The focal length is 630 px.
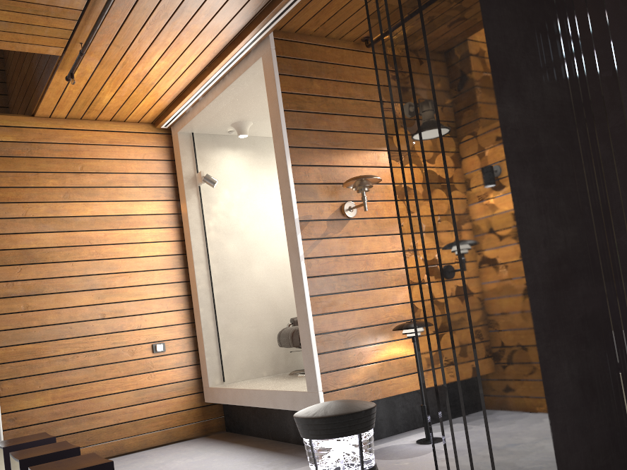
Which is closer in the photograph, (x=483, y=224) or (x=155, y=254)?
(x=483, y=224)

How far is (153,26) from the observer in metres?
4.29

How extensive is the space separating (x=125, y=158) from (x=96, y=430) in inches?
98.2

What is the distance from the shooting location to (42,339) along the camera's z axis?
5227 mm

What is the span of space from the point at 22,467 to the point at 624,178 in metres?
3.45

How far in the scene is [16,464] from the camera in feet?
12.7

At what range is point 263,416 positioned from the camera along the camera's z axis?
5308 millimetres

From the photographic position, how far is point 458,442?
5.84 ft

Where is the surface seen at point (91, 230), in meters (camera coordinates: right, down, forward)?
(-2.01, -0.04, 5.65)

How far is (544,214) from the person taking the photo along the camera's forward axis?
196cm

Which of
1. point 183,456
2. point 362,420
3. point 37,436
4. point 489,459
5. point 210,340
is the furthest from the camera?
point 210,340

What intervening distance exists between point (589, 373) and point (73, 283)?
4.60 meters

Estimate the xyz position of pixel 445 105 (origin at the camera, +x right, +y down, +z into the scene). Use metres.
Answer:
(0.37, -0.37, 1.80)

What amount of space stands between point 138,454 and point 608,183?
4619mm

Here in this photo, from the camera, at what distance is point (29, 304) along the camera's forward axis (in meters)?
5.23

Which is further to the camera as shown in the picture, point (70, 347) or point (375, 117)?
point (70, 347)

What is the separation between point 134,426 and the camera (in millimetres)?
5498

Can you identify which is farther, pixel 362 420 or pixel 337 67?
pixel 337 67

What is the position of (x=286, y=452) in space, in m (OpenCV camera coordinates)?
(-0.20, 1.64, 4.62)

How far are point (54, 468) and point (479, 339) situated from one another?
251cm

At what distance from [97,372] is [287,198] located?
8.05 ft

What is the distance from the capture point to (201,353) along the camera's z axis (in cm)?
586

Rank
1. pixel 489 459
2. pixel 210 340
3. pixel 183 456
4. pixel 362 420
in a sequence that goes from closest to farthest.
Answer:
pixel 489 459 < pixel 362 420 < pixel 183 456 < pixel 210 340
